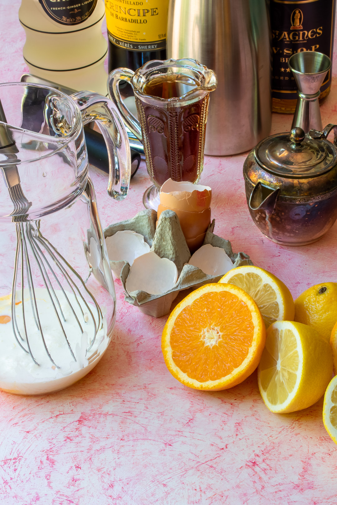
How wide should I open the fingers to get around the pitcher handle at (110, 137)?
0.016 m

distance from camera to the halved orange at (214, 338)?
0.564 m

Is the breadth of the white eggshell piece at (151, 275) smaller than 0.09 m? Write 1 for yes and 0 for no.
1

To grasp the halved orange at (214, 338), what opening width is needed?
0.079 m

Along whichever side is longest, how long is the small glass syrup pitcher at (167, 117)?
0.131 m

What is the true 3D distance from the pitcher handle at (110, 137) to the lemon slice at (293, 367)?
0.208 m

